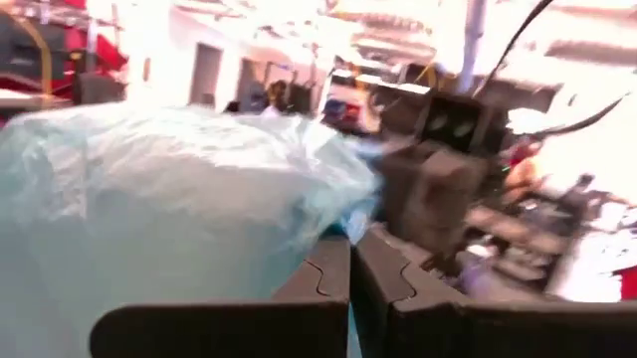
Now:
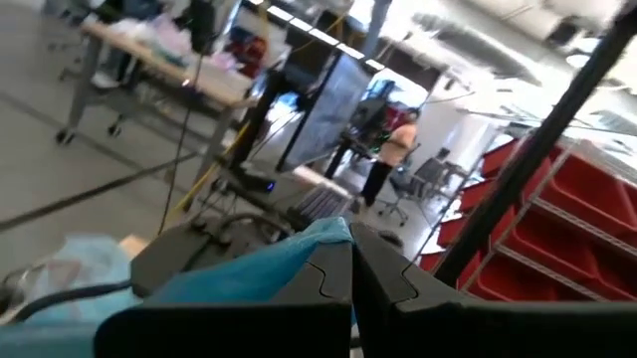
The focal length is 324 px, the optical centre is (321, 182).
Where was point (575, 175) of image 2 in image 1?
out of view
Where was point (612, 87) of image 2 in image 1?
out of view
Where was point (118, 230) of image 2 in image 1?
hidden
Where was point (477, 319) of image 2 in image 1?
on the gripper
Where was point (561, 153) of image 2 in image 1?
out of view
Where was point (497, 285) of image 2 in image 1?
out of view
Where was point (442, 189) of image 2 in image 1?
[593, 224]
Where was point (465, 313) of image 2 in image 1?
on the gripper
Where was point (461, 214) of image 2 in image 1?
out of view
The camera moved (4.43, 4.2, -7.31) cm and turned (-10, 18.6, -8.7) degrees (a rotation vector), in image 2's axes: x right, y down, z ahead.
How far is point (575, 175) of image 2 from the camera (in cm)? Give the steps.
In image 1: out of view, so can't triangulate
Depth ≈ 172.9 cm
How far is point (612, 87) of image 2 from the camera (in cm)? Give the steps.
In image 1: out of view, so can't triangulate
Depth ≈ 349.3 cm
